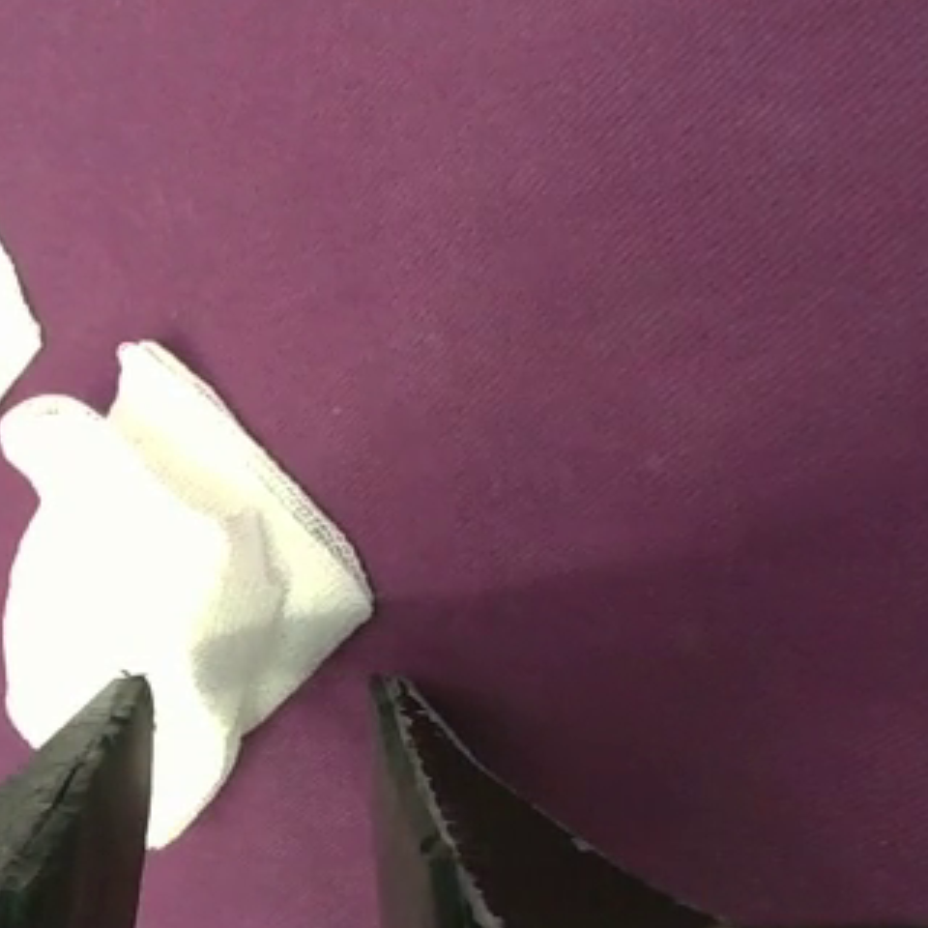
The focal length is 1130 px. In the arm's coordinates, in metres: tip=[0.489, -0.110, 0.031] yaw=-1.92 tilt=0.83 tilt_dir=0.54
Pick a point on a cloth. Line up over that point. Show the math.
Cloth: at (181, 566)
Spot straight below the gripper: (313, 664)
Gap right in the image ~ -0.021 m
Gap up in the image ~ 0.010 m
Image right, in the arm's axes = (cos(yaw), sin(yaw)) = (cos(-1.92), sin(-1.92)) = (-0.342, -0.940)
Image up, in the arm's axes = (-sin(yaw), cos(yaw)) = (0.940, -0.342)
Move = gap right * image right + gap up * image up = -0.021 * (-0.342, -0.940) + 0.010 * (0.940, -0.342) = (0.017, 0.016) m
Target = tip + move = (0.489, -0.110) + (0.017, 0.016) = (0.506, -0.094) m
Distance to move = sqrt(0.017**2 + 0.016**2) = 0.023 m
Lined up before moving (within 0.02 m)? 0.023 >= 0.02, so no
